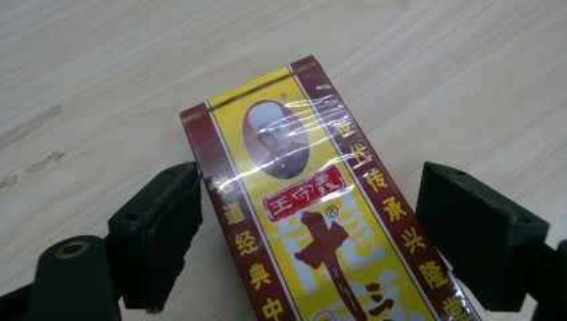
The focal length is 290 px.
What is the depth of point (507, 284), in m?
0.065
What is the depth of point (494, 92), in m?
0.133
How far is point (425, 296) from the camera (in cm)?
8.7
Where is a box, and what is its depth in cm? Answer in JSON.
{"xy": [314, 201], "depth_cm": 9.9}
